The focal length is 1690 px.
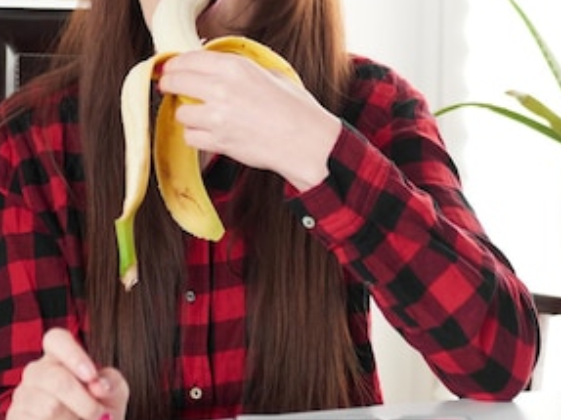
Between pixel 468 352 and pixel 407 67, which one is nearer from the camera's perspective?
pixel 468 352

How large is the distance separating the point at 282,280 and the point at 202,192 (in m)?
0.17

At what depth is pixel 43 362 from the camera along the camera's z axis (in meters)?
1.36

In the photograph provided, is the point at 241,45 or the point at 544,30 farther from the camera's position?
the point at 544,30

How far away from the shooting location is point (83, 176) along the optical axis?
70.7 inches

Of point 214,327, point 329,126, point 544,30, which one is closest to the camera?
point 329,126

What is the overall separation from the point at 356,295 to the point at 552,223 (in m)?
1.42

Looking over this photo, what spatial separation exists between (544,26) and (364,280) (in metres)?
1.69

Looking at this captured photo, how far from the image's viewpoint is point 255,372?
68.5 inches

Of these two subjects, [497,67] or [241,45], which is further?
[497,67]

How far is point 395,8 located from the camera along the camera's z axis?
3418 millimetres

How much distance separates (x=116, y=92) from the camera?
1.81 m

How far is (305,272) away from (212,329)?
0.11 metres

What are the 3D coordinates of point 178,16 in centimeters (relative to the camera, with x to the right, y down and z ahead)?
(-10, -18, 160)

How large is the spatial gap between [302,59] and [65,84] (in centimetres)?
26

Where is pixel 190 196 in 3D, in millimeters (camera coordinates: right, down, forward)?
(-86, -13, 1622)

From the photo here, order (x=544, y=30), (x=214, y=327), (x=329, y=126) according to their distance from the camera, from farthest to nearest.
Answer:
(x=544, y=30) > (x=214, y=327) > (x=329, y=126)

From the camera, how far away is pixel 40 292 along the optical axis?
172 cm

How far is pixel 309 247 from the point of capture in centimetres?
176

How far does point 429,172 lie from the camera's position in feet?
5.87

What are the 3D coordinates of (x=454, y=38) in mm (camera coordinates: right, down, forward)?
(345, -341, 3373)

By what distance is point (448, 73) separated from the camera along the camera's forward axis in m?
3.39

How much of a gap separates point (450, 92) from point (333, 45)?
1.53m
